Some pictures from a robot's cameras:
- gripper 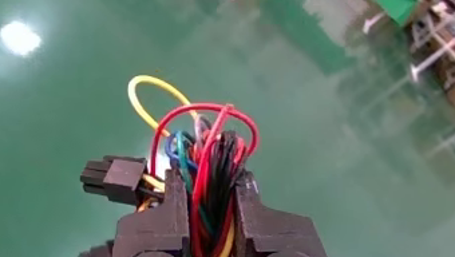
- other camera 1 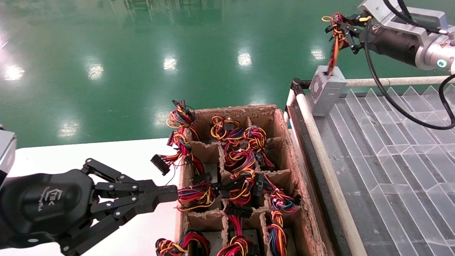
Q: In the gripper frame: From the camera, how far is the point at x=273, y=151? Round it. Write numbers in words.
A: Two hundred fifty-two centimetres
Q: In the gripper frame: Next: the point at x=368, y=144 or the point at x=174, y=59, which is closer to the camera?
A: The point at x=174, y=59
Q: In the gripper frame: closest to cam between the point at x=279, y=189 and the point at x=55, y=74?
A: The point at x=55, y=74
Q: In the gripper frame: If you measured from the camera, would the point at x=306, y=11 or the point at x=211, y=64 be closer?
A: The point at x=211, y=64
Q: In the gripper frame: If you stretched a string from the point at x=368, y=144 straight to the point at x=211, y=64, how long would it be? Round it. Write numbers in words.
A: One hundred thirteen centimetres
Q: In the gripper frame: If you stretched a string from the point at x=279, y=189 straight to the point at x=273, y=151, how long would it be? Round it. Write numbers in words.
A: Twenty-two centimetres
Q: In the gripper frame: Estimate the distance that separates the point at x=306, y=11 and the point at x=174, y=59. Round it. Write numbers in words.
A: One hundred eighty-nine centimetres
